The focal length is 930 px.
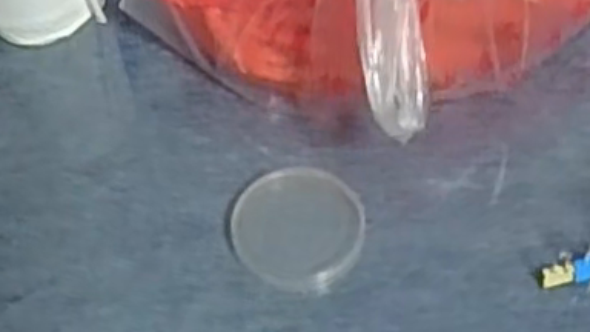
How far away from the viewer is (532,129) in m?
0.53

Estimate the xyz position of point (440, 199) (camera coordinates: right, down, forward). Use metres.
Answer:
(0.077, 0.017, 0.500)

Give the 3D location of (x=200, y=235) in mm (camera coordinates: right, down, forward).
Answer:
(-50, 36, 491)

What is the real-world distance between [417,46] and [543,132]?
11.1 cm

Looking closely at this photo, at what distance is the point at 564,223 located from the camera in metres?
0.48

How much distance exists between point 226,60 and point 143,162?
7.5 centimetres

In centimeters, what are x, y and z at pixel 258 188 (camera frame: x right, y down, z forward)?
(-1.9, 1.1, 49.2)

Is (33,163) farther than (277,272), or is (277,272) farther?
(33,163)

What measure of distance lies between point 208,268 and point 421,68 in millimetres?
148

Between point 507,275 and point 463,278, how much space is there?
0.072 feet

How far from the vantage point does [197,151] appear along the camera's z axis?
0.53 meters

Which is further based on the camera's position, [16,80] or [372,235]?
[16,80]

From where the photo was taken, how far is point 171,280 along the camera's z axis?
477 mm

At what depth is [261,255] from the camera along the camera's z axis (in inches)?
18.95

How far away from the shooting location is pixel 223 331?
18.03 inches

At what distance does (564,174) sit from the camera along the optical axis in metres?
0.51

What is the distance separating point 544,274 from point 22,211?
0.28m

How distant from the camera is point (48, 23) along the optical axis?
587mm

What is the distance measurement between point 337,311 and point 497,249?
3.46 inches

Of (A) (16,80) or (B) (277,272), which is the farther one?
(A) (16,80)

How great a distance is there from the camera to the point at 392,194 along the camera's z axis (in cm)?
50.2
